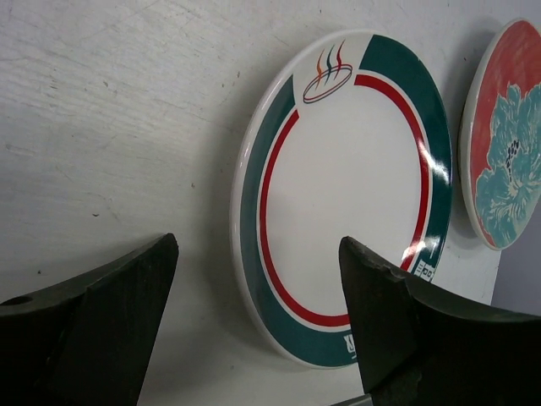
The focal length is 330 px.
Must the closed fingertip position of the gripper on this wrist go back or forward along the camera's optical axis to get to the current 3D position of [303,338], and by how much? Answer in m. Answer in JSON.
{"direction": "forward", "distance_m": 0.038}

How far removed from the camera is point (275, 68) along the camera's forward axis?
17.4 cm

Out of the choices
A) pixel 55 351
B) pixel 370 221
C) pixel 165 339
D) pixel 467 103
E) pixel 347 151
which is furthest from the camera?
pixel 467 103

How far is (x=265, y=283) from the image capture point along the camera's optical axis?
17.2cm

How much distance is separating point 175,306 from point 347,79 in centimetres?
15.5

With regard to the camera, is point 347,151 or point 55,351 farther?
point 347,151

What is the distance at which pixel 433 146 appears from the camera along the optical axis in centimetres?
24.9

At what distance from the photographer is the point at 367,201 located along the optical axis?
229 millimetres

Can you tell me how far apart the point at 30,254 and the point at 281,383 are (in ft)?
0.519

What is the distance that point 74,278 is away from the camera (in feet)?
0.311

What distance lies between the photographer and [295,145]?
18.1 centimetres

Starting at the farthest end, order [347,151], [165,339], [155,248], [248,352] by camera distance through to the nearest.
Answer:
1. [347,151]
2. [248,352]
3. [165,339]
4. [155,248]

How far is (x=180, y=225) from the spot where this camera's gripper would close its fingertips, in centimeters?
3.7

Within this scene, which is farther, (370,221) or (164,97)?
(370,221)

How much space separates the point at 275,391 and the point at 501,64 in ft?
1.143

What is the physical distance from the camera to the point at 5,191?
113 millimetres

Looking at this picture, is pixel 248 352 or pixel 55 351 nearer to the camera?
pixel 55 351

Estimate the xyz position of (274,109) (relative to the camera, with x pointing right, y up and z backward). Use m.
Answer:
(0.002, 0.045, -0.153)

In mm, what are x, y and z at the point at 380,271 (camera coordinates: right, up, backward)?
(34, -20, -101)

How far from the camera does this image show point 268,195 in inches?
6.83

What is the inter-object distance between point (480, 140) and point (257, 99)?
248mm

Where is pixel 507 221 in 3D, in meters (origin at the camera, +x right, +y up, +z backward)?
(0.259, -0.014, -0.358)

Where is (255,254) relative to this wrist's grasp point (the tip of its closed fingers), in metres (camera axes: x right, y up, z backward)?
(-0.001, -0.006, -0.016)

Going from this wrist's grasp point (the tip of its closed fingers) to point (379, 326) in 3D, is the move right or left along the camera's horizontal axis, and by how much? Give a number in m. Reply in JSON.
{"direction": "right", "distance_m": 0.038}

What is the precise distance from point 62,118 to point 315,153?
0.126 m

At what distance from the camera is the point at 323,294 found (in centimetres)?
21.6

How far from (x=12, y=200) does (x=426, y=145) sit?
25.0 centimetres
